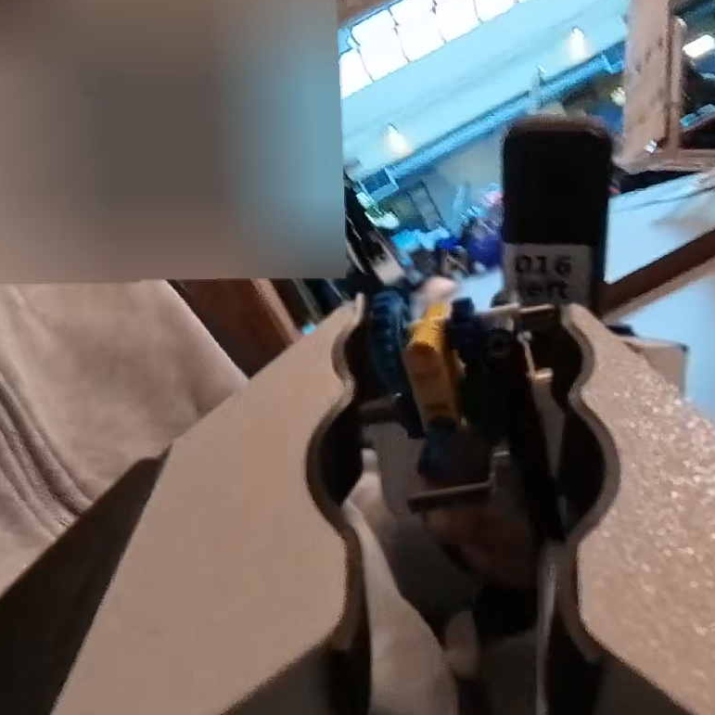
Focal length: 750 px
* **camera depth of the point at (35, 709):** 2.7 inches
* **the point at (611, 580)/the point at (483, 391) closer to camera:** the point at (611, 580)
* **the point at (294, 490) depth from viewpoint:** 3.5 inches
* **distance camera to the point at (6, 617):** 3.1 inches
